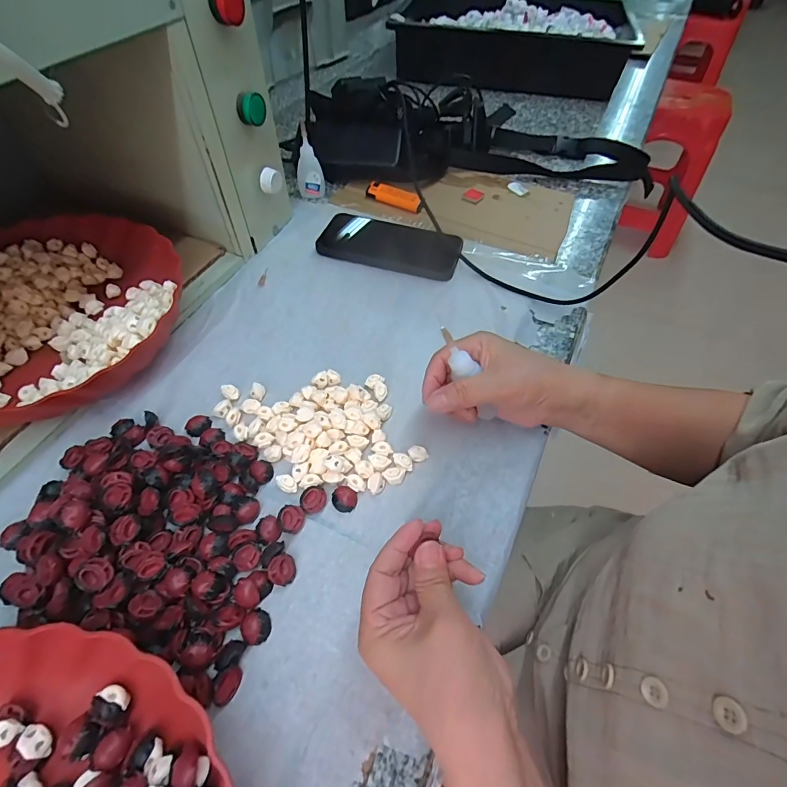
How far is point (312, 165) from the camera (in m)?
0.53
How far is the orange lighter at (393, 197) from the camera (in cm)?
55.3
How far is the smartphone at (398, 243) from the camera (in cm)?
48.9
